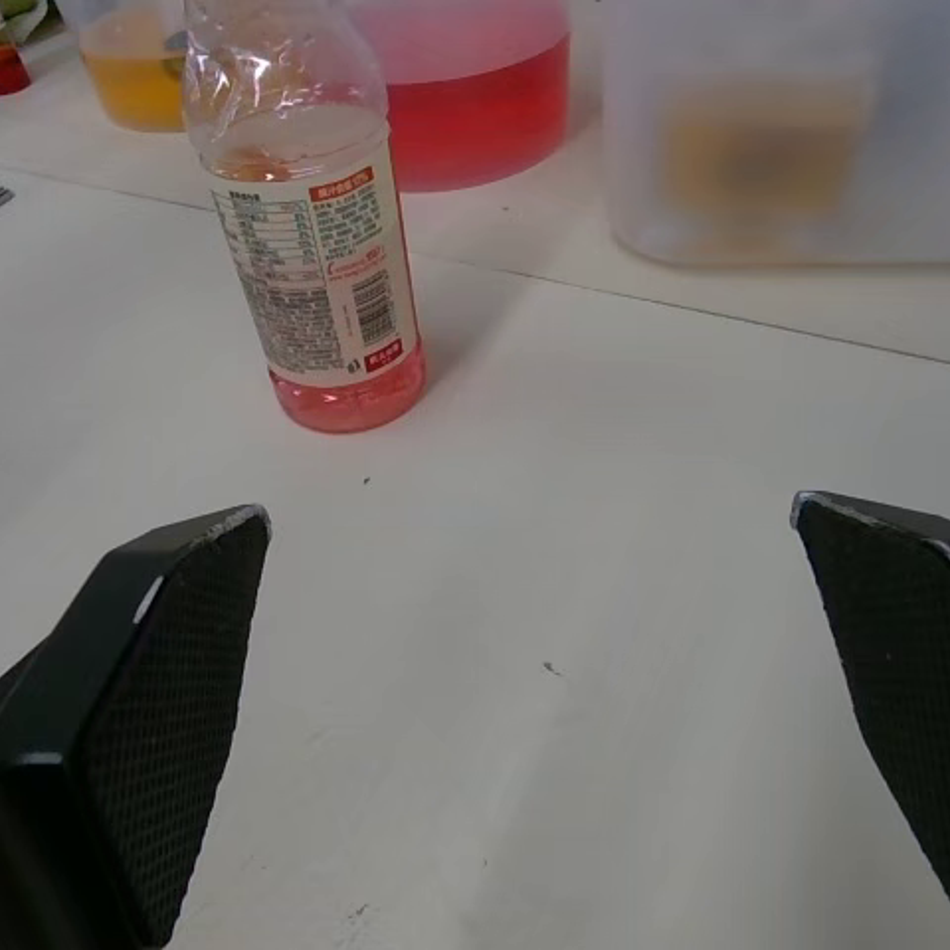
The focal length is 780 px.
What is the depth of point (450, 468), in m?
0.284
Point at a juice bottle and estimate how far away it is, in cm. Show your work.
Pixel: (315, 238)
Endpoints: (220, 223), (399, 198)
Apparent span = √((399 - 220)² + (223 - 198)²) = 181 px
Physical span ≈ 5.9 cm
Distance = focal length · physical span / apparent span = 780 · 5.9 / 181 = 25.4 cm
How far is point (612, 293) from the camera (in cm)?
35.5
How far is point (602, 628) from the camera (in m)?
0.229
